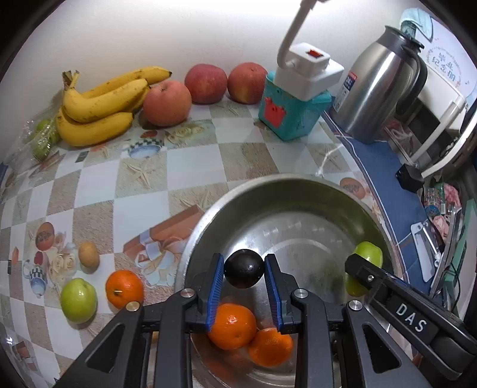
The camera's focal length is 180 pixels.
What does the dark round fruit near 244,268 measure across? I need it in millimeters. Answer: 28 millimeters
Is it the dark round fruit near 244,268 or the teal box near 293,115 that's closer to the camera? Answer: the dark round fruit
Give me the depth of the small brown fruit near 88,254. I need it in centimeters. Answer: 12.6 centimeters
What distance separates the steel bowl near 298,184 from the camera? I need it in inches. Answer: 7.3 inches
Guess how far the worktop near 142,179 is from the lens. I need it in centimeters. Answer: 19.0 centimeters
